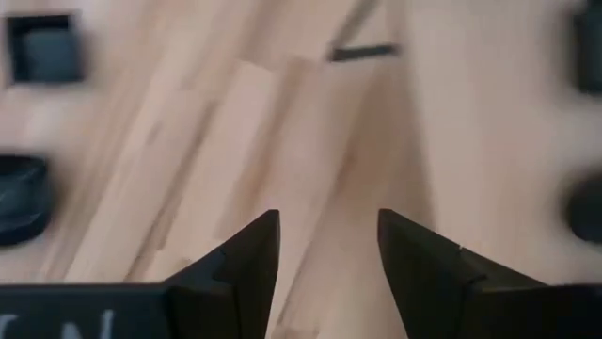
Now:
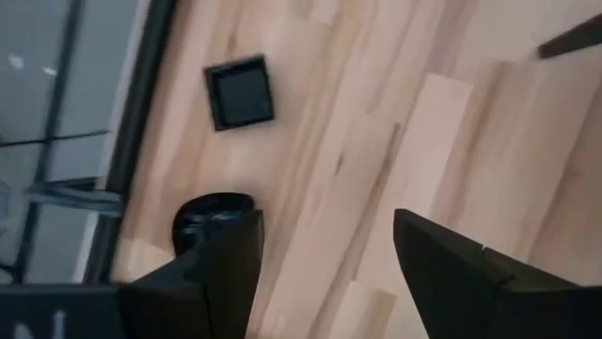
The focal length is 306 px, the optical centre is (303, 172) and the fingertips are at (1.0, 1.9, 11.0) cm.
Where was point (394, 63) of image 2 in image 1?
[212, 46]
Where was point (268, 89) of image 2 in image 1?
[75, 49]
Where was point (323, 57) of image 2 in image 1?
[142, 28]
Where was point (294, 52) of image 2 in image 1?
[113, 13]
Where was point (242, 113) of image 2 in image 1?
[46, 71]
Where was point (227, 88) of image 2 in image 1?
[30, 44]
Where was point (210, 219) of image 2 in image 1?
out of view
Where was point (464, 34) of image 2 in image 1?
[274, 30]
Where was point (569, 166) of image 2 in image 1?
[347, 152]
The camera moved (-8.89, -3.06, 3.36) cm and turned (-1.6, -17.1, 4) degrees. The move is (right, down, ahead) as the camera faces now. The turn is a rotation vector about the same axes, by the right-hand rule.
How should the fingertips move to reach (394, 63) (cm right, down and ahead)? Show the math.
Same point in image 1: (212, 46)
Lens distortion: small
With the camera's turn undone = (212, 46) rotated by (1.6, 17.1, -4) degrees = (297, 45)
Disparity in x = 297 − 394 = -97 px
Pixels from centre = 297 − 303 = -6 px
Depth = (focal length × move right − pixels from centre × move ahead) / disparity = (306 × (-8.89) − (-6) × 3.36) / (-97) = (-2720.34 − (-20.16)) / (-97) = -2700.18 / (-97) = 27.8 cm
Right of the camera = (x − centre x) × depth / focal length = (394 − 303) × 27.8 / 306 = 8.3 cm
Down from the camera = (y − centre y) × depth / focal length = (63 − 172) × 27.8 / 306 = -9.9 cm
Offset = (right, down, depth) − fingertips = (8.3, -9.9, 27.8) − (1.0, 1.9, 11.0) = (7.3, -11.8, 16.8) cm
If I closed now, would that point be between the fingertips? no
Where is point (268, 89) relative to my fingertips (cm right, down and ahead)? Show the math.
Same point in image 1: (75, 49)
Lens distortion: small
With the camera's turn undone = (75, 49) rotated by (1.6, 17.1, -4) degrees = (186, 70)
Disparity in x = 186 − 268 = -82 px
Pixels from centre = 186 − 303 = -117 px
Depth = (focal length × move right − pixels from centre × move ahead) / disparity = (306 × (-8.89) − (-117) × 3.36) / (-82) = (-2720.34 − (-393.12)) / (-82) = -2327.22 / (-82) = 28.4 cm
Right of the camera = (x − centre x) × depth / focal length = (268 − 303) × 28.4 / 306 = -3.2 cm
Down from the camera = (y − centre y) × depth / focal length = (89 − 172) × 28.4 / 306 = -7.7 cm
Offset = (right, down, depth) − fingertips = (-3.2, -7.7, 28.4) − (1.0, 1.9, 11.0) = (-4.2, -9.6, 17.4) cm
If I closed now, would that point be between the fingertips? no
